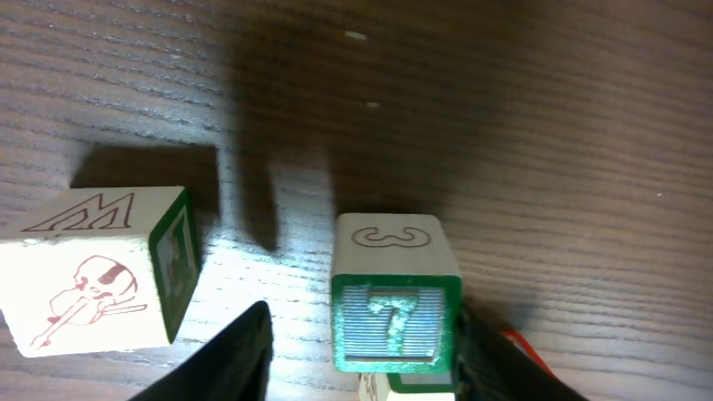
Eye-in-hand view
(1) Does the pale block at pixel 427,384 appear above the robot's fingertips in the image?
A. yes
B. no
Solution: B
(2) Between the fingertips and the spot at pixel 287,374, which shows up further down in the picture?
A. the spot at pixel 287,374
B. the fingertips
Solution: A
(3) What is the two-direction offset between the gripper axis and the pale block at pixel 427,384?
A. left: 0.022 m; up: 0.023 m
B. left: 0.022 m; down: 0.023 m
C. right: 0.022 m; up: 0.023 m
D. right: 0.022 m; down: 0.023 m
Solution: D
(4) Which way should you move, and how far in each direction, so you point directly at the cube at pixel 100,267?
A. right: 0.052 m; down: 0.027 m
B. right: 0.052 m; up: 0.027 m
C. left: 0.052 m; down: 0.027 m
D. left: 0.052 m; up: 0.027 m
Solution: D
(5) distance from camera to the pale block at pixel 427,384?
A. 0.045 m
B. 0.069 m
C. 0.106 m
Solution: C
